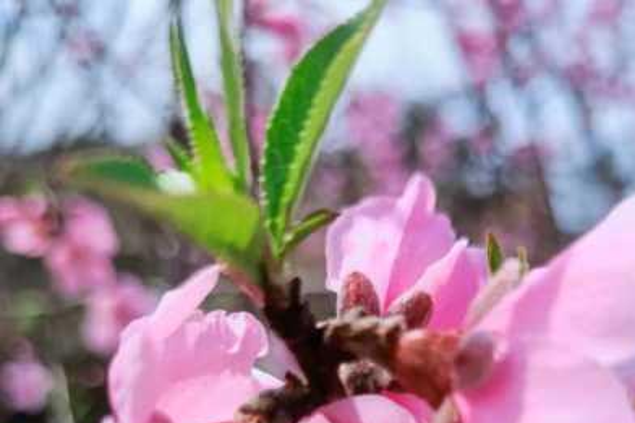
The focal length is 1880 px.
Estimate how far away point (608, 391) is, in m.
0.12
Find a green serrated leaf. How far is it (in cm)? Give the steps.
Pixel: (177, 209)
Edge pixels: (67, 159), (263, 245)
Apparent span = sqrt((263 - 67)**2 + (245 - 159)**2) = 214 px
Physical span ~ 1.5 cm
Distance from the camera = focal length * physical span / apparent span = 1880 * 1.5 / 214 = 13.2 cm
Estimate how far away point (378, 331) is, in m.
0.14
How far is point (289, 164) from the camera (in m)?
0.14
